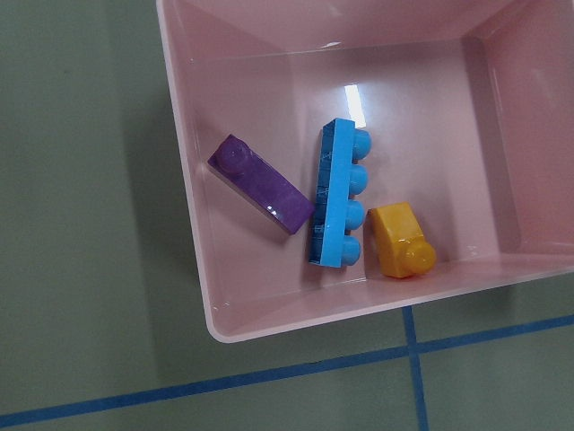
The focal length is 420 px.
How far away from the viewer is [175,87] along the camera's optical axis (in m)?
0.280

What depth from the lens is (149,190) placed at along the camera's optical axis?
0.367m

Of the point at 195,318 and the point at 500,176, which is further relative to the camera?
the point at 500,176

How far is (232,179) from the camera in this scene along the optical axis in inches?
13.45

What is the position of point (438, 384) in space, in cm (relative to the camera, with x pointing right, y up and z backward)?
(14.3, -15.9, -39.7)

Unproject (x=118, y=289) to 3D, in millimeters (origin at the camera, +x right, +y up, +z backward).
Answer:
(-144, -61, -357)

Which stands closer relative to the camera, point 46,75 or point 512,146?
point 46,75

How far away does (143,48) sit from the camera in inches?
14.74

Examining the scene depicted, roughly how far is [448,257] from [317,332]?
0.485 ft

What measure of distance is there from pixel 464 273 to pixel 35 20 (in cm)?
42.8

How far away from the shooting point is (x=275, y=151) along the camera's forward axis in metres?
0.386

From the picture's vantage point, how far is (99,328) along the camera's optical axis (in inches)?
13.86

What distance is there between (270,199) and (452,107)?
0.214 m

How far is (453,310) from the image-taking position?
1.327 ft

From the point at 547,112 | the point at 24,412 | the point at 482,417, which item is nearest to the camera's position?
the point at 24,412

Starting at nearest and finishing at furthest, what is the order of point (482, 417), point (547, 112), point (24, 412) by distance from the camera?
point (24, 412) < point (547, 112) < point (482, 417)

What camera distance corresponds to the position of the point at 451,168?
1.355ft

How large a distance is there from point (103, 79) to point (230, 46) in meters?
0.116

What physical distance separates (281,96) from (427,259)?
0.196 metres

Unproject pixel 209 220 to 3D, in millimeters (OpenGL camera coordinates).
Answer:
(-70, -2, -372)

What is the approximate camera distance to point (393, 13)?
14.25 inches

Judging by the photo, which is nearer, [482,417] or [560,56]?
[560,56]

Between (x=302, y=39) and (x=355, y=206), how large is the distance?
0.158 meters
